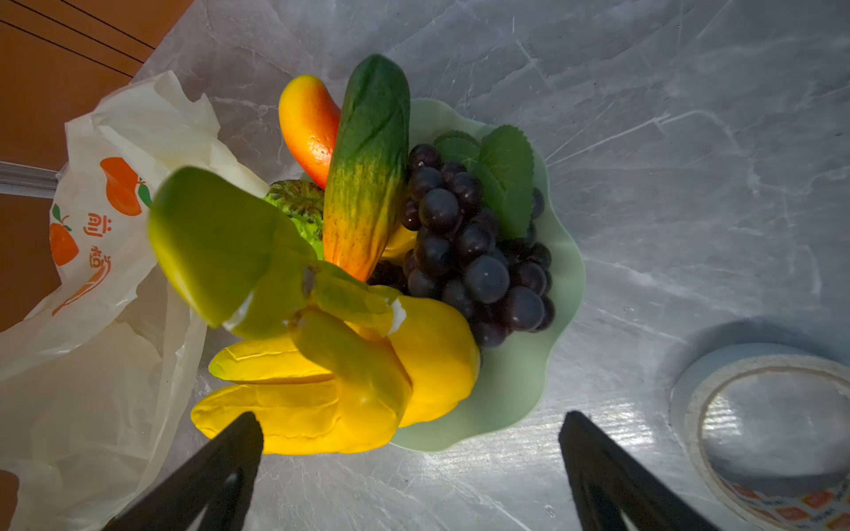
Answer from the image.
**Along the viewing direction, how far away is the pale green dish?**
About 18.1 cm

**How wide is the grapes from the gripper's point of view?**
About 1.6 cm

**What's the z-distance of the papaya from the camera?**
About 16.3 cm

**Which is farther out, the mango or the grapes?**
The mango

